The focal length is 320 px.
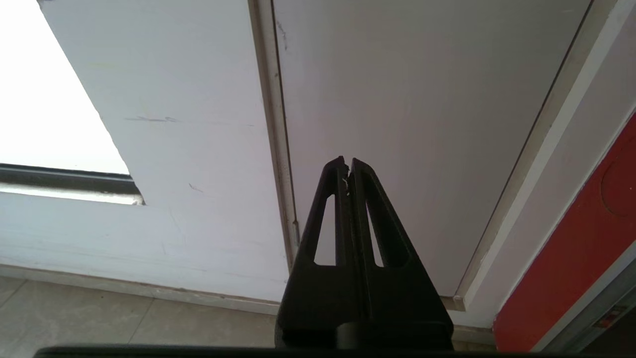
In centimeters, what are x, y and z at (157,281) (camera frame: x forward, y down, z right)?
(126.0, 39.2, -62.0)

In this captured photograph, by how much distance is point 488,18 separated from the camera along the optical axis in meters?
0.528

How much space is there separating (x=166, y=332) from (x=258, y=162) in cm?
87.4

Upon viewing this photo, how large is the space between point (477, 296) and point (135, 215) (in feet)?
3.527

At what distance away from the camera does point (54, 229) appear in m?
1.140

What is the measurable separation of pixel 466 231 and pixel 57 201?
48.26 inches

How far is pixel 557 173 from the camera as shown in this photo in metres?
0.654

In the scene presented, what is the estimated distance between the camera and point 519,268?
855 mm

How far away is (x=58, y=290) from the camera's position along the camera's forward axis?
1.382 meters

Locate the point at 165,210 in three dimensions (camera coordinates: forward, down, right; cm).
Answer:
(95.0, 8.8, -44.3)

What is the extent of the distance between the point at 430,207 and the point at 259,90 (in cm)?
50.3

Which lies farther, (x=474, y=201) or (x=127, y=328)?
(x=127, y=328)

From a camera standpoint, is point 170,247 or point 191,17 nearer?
point 191,17

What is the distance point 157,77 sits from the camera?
663 mm

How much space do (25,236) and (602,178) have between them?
1759 mm

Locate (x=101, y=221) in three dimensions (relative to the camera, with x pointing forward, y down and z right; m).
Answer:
(1.051, 0.133, -0.699)

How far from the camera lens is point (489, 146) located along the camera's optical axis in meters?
0.682

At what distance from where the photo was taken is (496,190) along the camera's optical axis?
2.467 ft

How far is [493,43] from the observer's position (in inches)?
21.72

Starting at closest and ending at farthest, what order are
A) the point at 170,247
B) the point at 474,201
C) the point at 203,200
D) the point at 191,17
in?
the point at 191,17 < the point at 474,201 < the point at 203,200 < the point at 170,247

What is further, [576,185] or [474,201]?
[474,201]

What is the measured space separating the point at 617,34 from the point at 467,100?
0.221 m

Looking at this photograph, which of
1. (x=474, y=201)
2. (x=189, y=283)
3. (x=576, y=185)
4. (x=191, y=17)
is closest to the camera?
(x=191, y=17)
